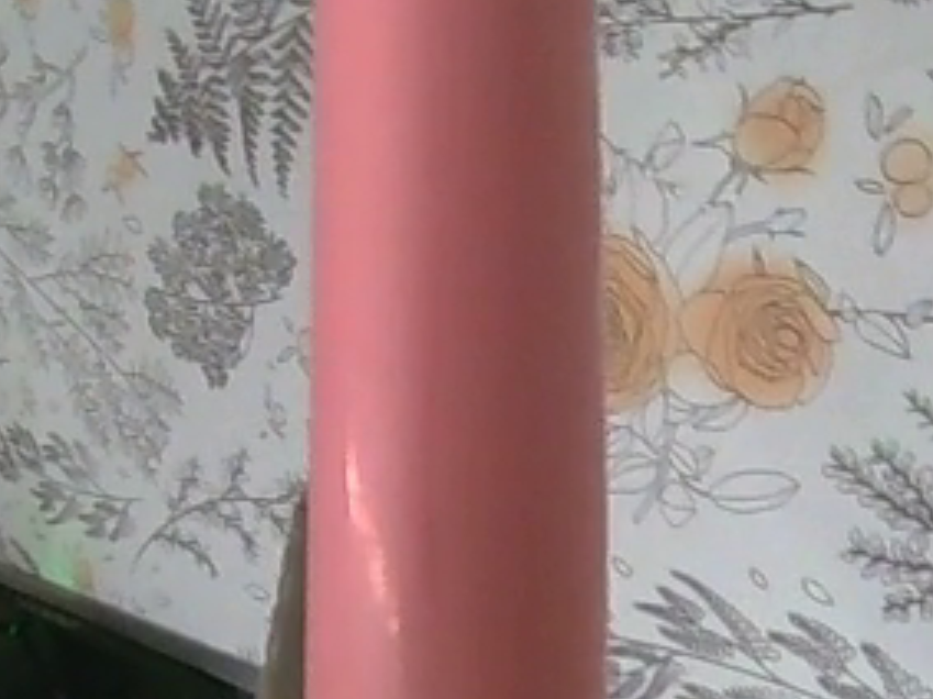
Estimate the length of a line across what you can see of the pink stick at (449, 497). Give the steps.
Actual size ≈ 1.3 cm
Edge pixels: (314, 497), (601, 497)
Size in pixels = 601 - 314 = 287 px
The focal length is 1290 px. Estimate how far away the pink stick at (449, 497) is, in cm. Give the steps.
Depth = focal length * actual size / size in pixels = 1290 * 1.3 / 287 = 5.8 cm
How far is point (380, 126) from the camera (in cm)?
5.9
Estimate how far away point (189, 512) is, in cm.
41.1
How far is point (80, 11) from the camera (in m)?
0.399
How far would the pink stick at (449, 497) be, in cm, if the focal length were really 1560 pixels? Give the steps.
Depth = focal length * actual size / size in pixels = 1560 * 1.3 / 287 = 7.1 cm
